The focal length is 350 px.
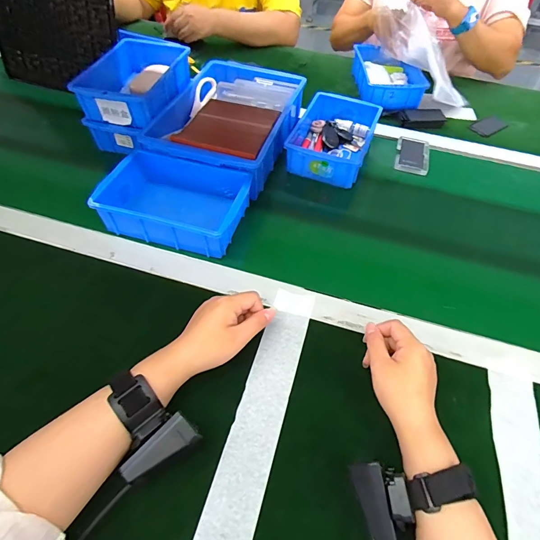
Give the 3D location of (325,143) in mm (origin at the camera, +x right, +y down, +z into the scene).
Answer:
(107, -243, 655)

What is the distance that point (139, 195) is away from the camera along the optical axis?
558 millimetres

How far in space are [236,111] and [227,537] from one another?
0.596 metres

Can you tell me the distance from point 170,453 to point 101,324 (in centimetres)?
24.3

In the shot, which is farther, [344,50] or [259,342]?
[344,50]

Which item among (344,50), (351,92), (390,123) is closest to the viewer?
(390,123)

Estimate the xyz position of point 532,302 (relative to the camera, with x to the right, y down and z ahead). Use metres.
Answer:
(0.390, 0.047, 0.506)

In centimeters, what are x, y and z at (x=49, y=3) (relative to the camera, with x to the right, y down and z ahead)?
(-41.9, -50.9, 66.3)

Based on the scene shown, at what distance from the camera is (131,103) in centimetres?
55.6

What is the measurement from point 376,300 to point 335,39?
2.672 ft

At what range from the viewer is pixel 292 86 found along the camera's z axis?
2.117 feet

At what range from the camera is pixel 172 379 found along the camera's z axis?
0.378 m

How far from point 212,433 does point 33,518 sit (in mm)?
150

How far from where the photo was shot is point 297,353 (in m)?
0.433

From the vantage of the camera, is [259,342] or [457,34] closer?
[259,342]

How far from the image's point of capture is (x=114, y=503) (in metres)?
0.344

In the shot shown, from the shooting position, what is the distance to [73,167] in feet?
3.399

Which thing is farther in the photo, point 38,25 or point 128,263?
point 38,25

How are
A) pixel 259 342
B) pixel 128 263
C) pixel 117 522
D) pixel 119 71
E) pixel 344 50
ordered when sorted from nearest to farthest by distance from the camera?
pixel 117 522 < pixel 259 342 < pixel 128 263 < pixel 119 71 < pixel 344 50

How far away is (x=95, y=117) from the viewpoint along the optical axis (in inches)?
23.50

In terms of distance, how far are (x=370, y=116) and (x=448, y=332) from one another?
444 mm

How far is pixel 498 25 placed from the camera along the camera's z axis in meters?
0.765

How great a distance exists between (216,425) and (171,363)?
3.20 inches
